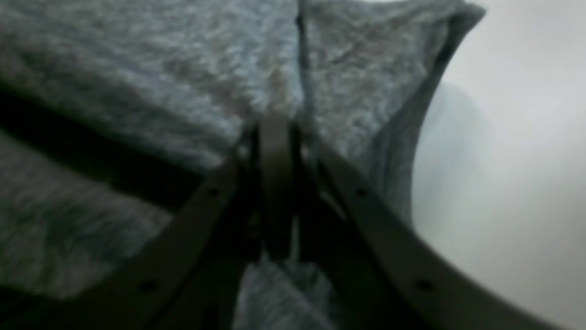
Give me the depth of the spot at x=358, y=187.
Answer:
3.3 inches
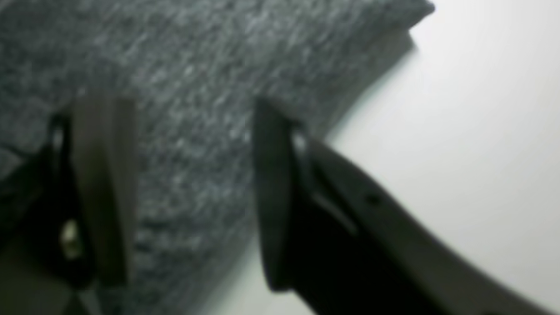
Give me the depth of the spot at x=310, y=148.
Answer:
3.6 inches
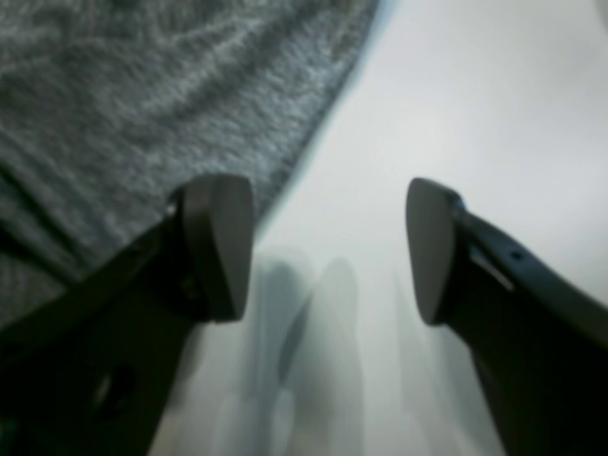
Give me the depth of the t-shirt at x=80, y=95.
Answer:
5.3 inches
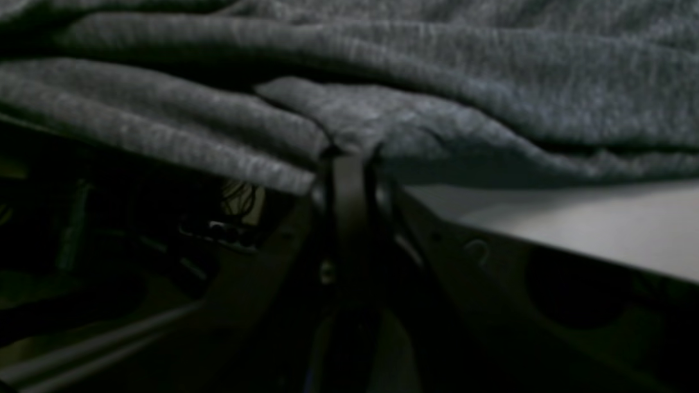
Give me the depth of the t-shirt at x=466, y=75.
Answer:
5.3 inches
